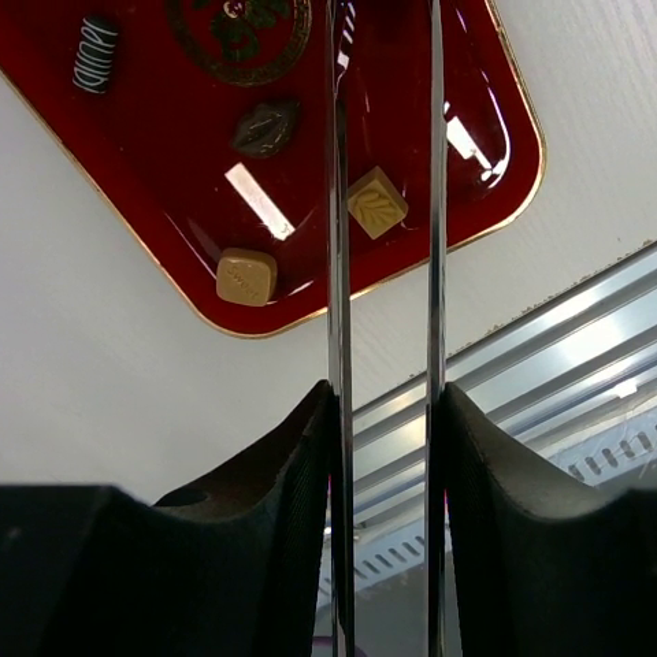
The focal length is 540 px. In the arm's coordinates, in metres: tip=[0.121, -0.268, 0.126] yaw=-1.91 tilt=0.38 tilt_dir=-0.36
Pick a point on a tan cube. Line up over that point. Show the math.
Tan cube: at (377, 204)
Going straight down, the gripper lands at: (386, 263)
Error right in the picture: about -0.003 m
Error up in the picture: about 0.027 m
Picture right, in the arm's axes = (cos(yaw), sin(yaw)) = (cos(-1.91), sin(-1.91)) = (-0.333, -0.943)
Picture up, in the arm's axes = (-sin(yaw), cos(yaw)) = (0.943, -0.333)
Move = error right * picture right + error up * picture up = -0.003 * (-0.333, -0.943) + 0.027 * (0.943, -0.333) = (0.026, -0.006) m
Goal = tip + move = (0.121, -0.268) + (0.026, -0.006) = (0.147, -0.274) m
Distance to move = sqrt(0.026^2 + (-0.006)^2) = 0.027 m
Already lined up (within 0.02 m)? 0.027 >= 0.02, so no
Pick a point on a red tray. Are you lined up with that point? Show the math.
Red tray: at (148, 140)
Going straight down, the gripper lands at: (386, 263)
Error right in the picture: about -0.099 m
Error up in the picture: about 0.051 m
Picture right, in the arm's axes = (cos(yaw), sin(yaw)) = (cos(-1.91), sin(-1.91)) = (-0.333, -0.943)
Picture up, in the arm's axes = (-sin(yaw), cos(yaw)) = (0.943, -0.333)
Move = error right * picture right + error up * picture up = -0.099 * (-0.333, -0.943) + 0.051 * (0.943, -0.333) = (0.081, 0.076) m
Goal = tip + move = (0.121, -0.268) + (0.081, 0.076) = (0.202, -0.192) m
Distance to move = sqrt(0.081^2 + 0.076^2) = 0.111 m
Lined up (within 0.02 m)? 0.111 >= 0.02, so no
